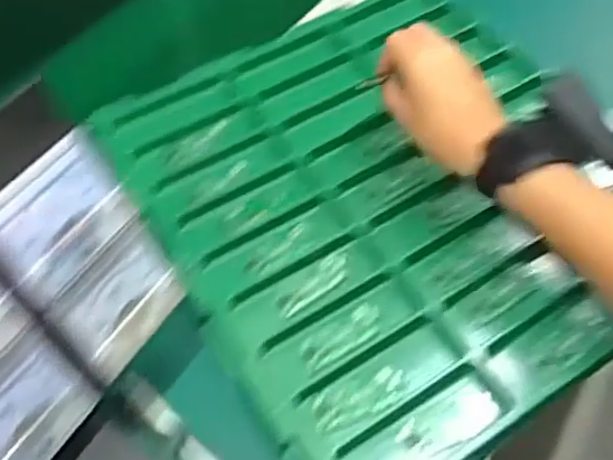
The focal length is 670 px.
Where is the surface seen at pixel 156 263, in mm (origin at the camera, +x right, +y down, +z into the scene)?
(-85, 19, 384)

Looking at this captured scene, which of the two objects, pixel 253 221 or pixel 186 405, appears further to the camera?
pixel 253 221

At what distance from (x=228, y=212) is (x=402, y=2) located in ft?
0.971

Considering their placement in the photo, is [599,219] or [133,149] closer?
[599,219]

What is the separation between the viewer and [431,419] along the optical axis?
1.383ft

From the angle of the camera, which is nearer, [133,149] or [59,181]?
[59,181]

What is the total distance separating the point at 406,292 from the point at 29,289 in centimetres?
25.3

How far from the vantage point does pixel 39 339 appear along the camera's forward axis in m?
0.333

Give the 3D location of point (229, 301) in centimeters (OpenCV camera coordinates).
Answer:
(-5.3, 4.9, 47.2)

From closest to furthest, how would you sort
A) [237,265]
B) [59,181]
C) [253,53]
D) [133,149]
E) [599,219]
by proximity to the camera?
[59,181] < [599,219] < [237,265] < [133,149] < [253,53]

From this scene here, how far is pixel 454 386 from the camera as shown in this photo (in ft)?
1.416

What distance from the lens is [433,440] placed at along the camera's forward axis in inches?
16.40

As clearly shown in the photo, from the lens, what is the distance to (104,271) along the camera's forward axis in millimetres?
357

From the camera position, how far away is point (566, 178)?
1.333 feet

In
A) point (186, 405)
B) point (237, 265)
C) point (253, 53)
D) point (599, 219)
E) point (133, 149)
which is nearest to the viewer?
point (599, 219)

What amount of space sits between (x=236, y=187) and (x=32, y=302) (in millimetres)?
235

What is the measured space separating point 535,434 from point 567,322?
75.4 cm

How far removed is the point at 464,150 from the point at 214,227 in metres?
0.194

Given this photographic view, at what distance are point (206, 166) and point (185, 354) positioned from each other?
16.0 centimetres

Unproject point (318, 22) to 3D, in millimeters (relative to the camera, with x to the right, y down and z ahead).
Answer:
(11, -203, 646)

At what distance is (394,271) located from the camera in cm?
48.4

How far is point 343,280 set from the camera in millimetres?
486

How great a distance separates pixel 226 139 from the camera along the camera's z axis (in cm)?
57.0
